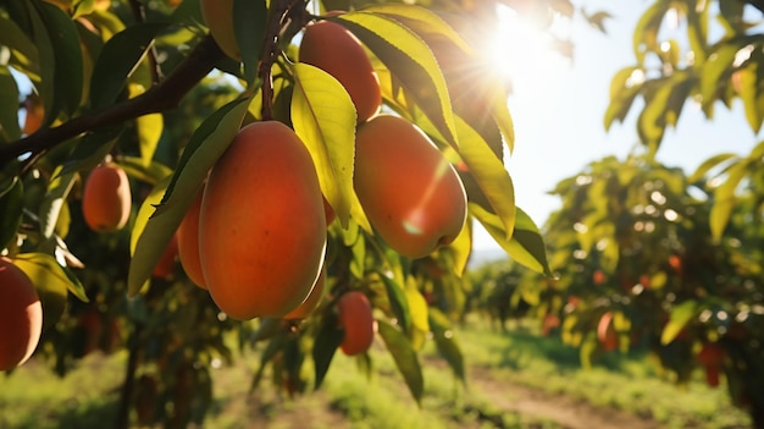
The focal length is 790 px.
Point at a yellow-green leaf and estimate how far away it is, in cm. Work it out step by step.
Position in the image: (183, 190)
Edge pixels: (127, 292), (239, 99)
Apparent size = √((239 - 127)² + (292 - 99)²) = 223 px
Actual size ≈ 13.0 cm
Depth = focal length × actual size / apparent size = 790 × 13.0 / 223 = 46.1 cm
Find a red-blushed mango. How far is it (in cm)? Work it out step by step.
Position in the image: (263, 224)
Edge pixels: (253, 317), (270, 121)
Apparent size = √((270 - 253)² + (317 - 121)²) = 197 px
Actual size ≈ 11.1 cm
Depth = focal length × actual size / apparent size = 790 × 11.1 / 197 = 44.5 cm
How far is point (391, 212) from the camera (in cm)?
51.3
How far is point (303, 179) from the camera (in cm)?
46.1
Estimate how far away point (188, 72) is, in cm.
60.0
